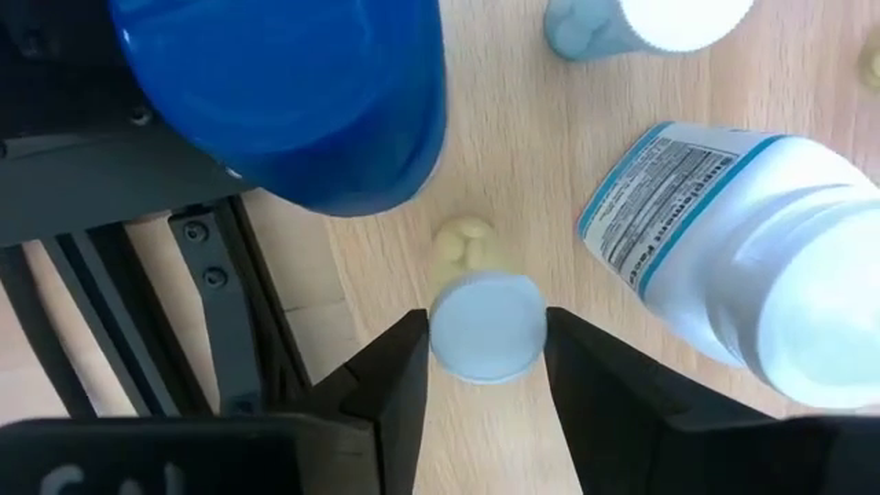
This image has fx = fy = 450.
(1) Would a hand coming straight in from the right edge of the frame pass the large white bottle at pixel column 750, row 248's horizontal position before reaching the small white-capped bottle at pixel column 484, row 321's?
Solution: yes
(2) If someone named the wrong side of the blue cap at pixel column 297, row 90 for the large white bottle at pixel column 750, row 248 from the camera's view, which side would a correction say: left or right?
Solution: right
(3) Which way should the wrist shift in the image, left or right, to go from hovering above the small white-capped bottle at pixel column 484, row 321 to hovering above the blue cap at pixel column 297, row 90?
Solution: left
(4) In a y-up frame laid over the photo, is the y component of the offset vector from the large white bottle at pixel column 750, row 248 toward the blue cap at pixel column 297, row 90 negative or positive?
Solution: positive
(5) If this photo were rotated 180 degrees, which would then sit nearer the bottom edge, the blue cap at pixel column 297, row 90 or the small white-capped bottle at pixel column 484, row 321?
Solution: the blue cap
